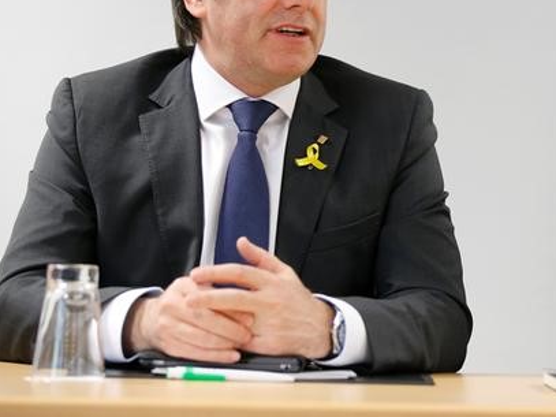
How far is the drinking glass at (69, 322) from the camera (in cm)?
360.3
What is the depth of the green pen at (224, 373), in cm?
365.2
